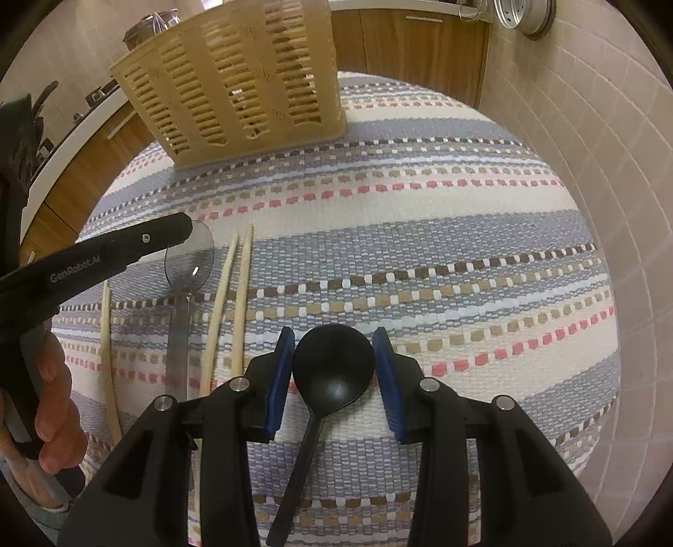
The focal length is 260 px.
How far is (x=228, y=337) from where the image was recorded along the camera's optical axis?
14.4 centimetres

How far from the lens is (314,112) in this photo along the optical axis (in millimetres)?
183

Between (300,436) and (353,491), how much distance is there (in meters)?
0.04

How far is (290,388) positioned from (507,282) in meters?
0.14

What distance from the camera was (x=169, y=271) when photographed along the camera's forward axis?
17.1 cm

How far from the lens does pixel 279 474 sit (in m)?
0.11

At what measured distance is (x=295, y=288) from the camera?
0.502 feet

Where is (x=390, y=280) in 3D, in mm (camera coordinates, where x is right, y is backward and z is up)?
(31, -148, -4)

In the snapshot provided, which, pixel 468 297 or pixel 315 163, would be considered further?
pixel 315 163

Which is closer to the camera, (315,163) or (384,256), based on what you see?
(384,256)

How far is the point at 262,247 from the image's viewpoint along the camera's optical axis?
6.62 inches

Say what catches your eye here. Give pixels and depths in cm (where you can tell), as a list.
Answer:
- clear spoon (189, 260)
- striped mat (421, 260): 15.1 cm
- black spoon (334, 366): 10.8 cm

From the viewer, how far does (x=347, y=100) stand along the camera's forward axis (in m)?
0.24

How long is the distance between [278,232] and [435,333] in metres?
0.12

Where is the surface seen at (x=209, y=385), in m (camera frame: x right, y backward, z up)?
(-0.076, -0.131, -0.066)

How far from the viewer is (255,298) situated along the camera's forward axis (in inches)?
6.02

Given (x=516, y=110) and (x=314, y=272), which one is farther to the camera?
(x=516, y=110)

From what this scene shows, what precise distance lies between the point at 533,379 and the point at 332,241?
153mm
